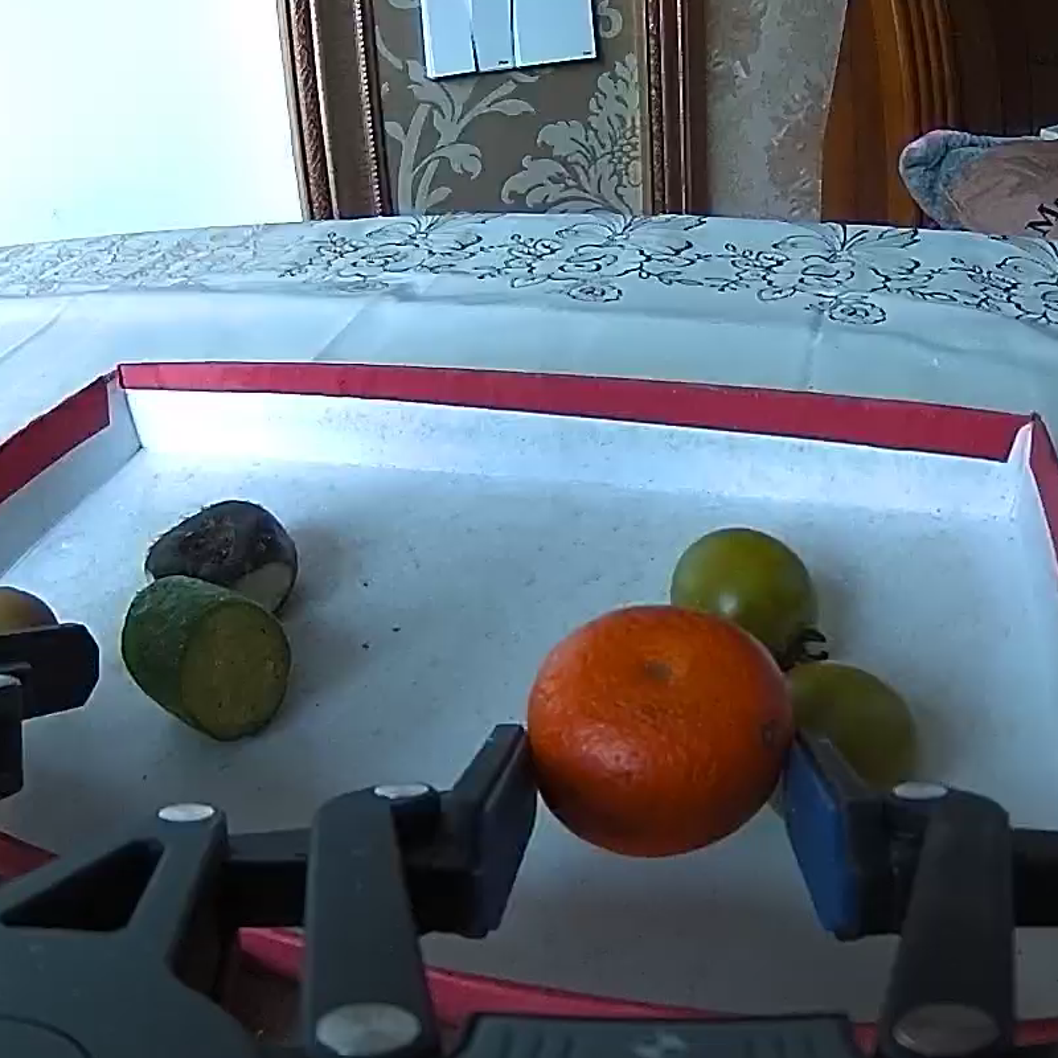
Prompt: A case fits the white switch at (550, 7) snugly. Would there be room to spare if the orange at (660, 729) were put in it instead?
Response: yes

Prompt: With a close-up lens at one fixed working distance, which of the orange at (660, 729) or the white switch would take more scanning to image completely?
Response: the white switch

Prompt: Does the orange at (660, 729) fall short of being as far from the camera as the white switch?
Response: yes

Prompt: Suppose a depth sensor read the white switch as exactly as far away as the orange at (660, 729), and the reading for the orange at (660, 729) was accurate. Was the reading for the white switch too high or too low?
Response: too low

